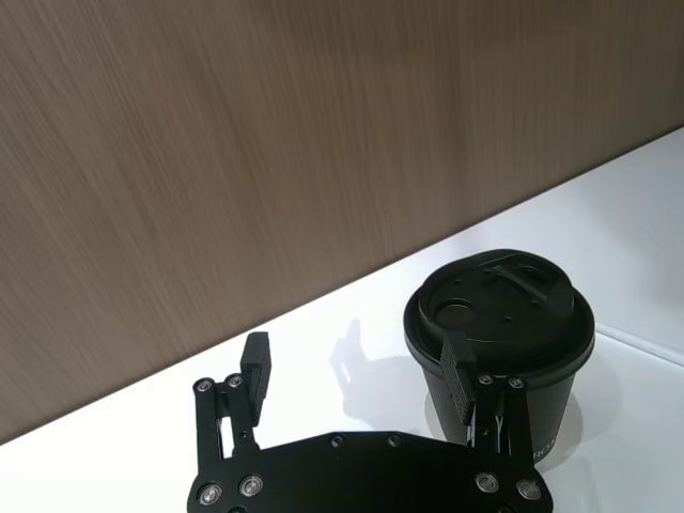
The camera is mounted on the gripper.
Point (413, 135) sits 0.41 metres from the camera.
The camera's distance to point (187, 175) comes out to 0.33 metres.
Point (628, 477) appears at a camera distance of 0.22 metres.
Relative to the camera, point (576, 117) sits at a depth of 0.50 metres.
Point (237, 279) appears at a camera distance of 0.38 metres.
